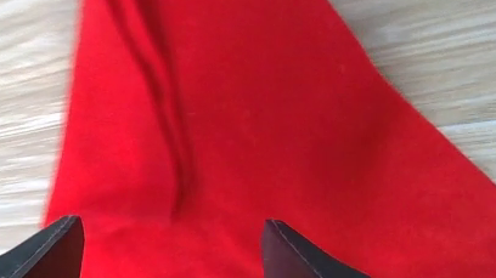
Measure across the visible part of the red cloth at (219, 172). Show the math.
True span ≈ 16.4 cm
Edges: (60, 167), (491, 182)
Span in the image = √((491 − 60)² + (182 − 167)²) = 431 px
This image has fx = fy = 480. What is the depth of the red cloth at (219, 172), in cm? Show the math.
Depth = focal length × true span ÷ span in the image = 480 × 16.4 ÷ 431 = 18.3 cm
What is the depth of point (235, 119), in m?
0.17
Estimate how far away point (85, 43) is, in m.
0.20
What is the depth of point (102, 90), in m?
0.20
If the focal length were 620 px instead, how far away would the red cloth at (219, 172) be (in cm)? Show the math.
Depth = focal length × true span ÷ span in the image = 620 × 16.4 ÷ 431 = 23.6 cm
